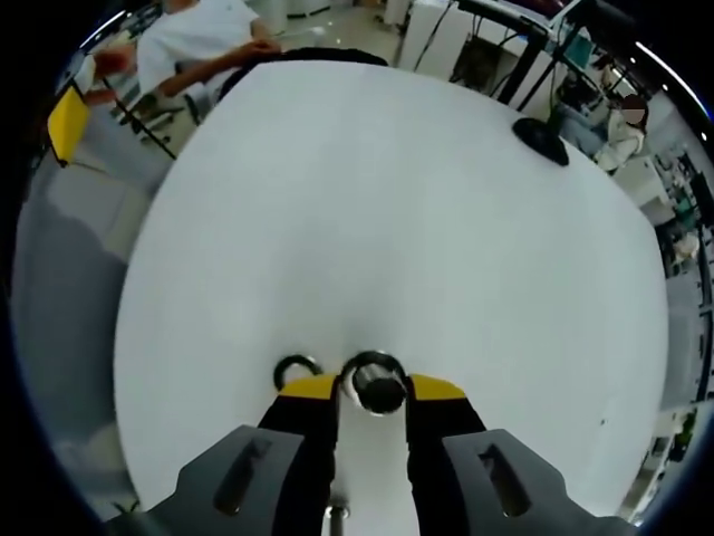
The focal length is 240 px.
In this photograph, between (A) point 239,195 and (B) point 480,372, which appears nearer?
(B) point 480,372

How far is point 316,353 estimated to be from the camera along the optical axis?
14.6cm

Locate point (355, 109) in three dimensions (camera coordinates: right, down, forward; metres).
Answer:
(-0.010, -0.177, 0.213)

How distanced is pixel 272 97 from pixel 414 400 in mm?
323

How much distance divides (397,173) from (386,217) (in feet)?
0.153

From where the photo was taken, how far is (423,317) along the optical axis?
159 mm

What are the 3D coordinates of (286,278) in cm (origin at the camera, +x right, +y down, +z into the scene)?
(-5.4, 0.4, 15.8)

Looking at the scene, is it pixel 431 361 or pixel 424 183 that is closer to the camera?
pixel 431 361

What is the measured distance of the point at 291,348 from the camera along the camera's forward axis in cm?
14.5

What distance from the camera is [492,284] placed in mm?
172

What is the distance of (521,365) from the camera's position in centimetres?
15.5

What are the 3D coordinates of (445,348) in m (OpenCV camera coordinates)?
(0.057, 0.054, 0.155)

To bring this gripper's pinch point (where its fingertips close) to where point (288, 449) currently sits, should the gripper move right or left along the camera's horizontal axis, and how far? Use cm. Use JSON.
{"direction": "left", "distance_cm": 2.6}

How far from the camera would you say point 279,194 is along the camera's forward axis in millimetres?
175

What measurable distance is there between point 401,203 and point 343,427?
0.562 feet

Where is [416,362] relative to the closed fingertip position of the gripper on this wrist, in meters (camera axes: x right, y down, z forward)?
(0.031, -0.001, 0.025)

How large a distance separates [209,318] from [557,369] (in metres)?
0.305

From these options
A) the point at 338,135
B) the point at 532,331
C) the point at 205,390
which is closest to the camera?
the point at 205,390

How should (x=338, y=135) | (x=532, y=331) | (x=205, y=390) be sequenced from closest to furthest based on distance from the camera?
(x=205, y=390), (x=532, y=331), (x=338, y=135)

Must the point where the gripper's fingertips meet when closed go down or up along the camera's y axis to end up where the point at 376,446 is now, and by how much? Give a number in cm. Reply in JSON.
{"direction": "down", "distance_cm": 5.7}

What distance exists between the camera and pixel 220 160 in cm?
18.2

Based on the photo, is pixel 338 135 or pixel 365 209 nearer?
pixel 365 209

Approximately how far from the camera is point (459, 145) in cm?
21.2

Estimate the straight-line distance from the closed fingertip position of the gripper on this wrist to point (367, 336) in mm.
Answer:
34

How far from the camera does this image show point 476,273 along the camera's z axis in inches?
6.80

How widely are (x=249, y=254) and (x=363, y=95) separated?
223 millimetres

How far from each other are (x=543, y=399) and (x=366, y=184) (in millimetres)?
253
